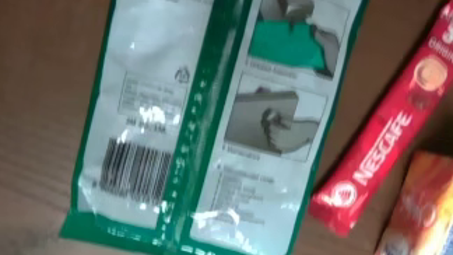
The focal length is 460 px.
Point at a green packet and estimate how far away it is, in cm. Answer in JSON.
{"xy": [238, 7], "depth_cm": 23.8}
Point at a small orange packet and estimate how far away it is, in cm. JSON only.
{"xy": [449, 189], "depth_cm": 23.2}
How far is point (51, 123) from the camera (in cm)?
26.1
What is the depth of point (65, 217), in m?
0.275
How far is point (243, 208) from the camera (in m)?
0.261
